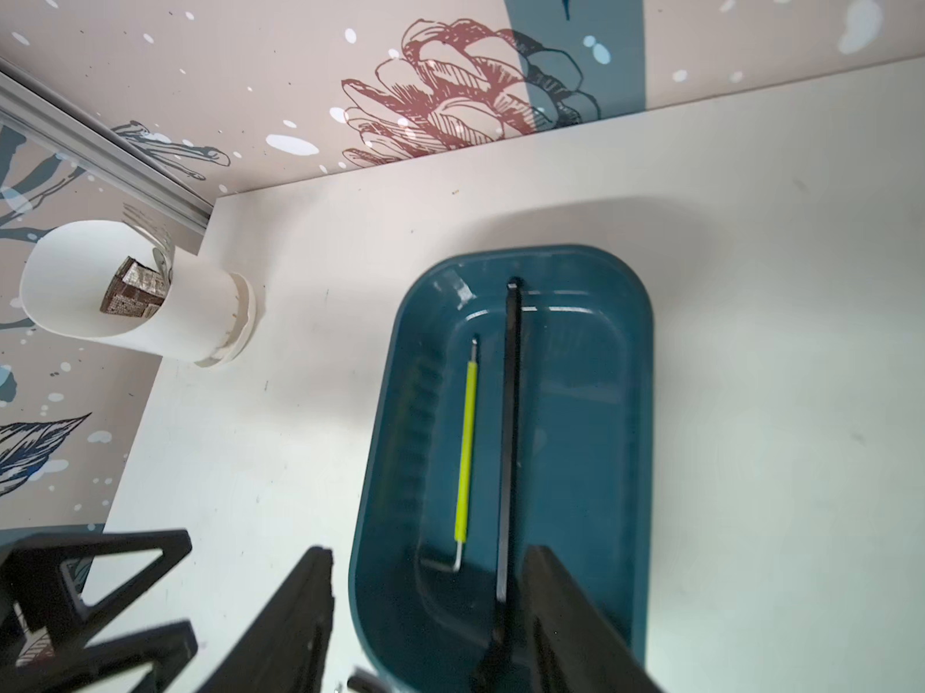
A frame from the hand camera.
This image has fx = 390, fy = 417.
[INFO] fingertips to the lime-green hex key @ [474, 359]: 21.8 cm
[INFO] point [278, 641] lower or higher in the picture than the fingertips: lower
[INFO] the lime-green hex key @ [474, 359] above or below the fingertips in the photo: above
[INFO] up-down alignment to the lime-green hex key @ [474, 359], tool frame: down: 5.9 cm
